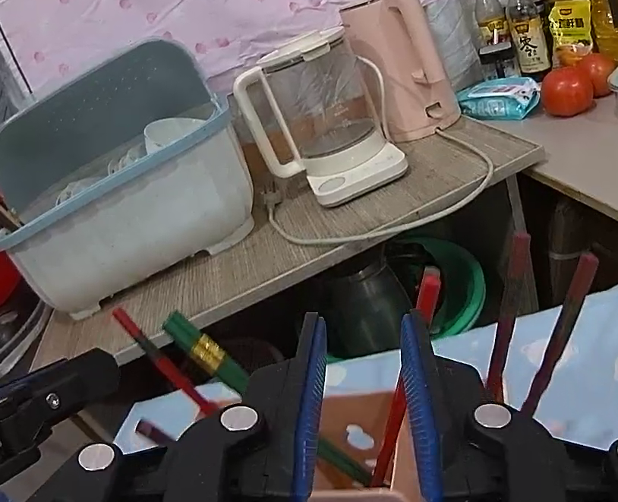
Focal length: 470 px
How far away from the viewer does point (99, 232) sit?
=> Around 0.601m
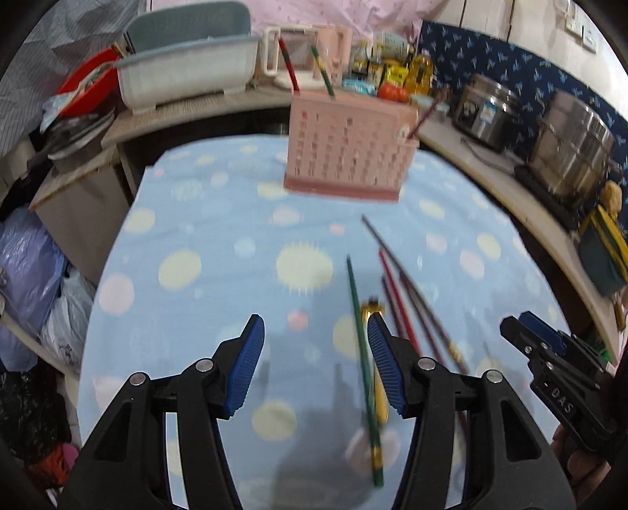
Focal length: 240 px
How far away from the viewer does point (476, 233) sit?
=> Around 0.350m
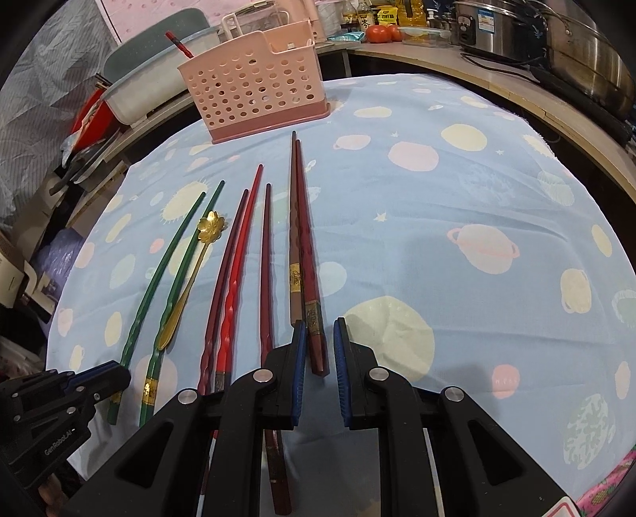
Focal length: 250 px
How far away from the viewer does point (448, 103) sit?
=> Around 0.263m
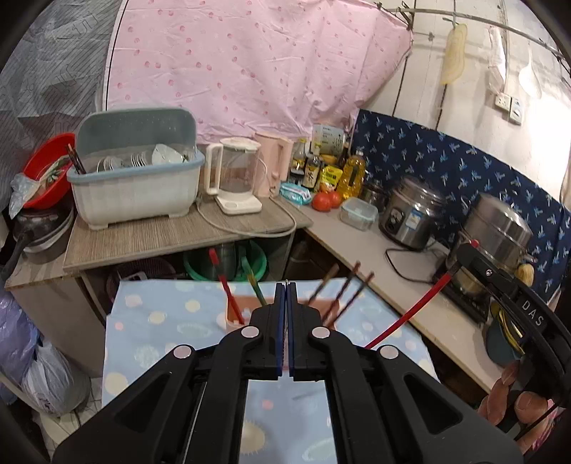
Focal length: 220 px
How far away from the viewer does point (157, 310) sit?
=> Around 0.399m
